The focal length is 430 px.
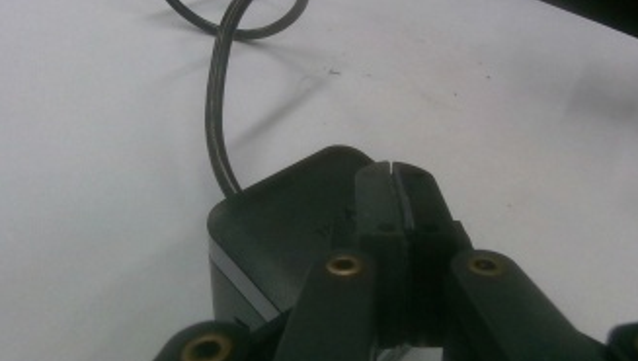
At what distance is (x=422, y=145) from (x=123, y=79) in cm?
17.7

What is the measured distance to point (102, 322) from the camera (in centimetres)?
15.3

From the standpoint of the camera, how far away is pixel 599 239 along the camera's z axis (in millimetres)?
215

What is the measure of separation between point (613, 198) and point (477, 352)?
23.8cm

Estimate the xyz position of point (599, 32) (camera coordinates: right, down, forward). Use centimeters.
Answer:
(30.0, -15.9, 42.6)

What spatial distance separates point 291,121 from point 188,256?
102mm

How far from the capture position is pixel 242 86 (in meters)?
0.261

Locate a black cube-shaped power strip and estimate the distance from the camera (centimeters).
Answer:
(262, 221), 11.8 centimeters

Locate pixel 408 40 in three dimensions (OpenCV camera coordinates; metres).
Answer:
(0.074, -0.116, 0.342)

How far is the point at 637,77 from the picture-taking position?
363mm

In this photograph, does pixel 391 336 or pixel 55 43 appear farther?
pixel 55 43

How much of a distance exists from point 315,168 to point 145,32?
212 millimetres

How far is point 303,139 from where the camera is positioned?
234 mm

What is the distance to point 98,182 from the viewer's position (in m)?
0.195

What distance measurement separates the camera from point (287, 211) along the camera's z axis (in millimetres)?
122

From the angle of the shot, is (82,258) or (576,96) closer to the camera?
(82,258)

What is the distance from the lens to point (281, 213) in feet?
0.397

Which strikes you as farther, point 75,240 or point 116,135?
point 116,135
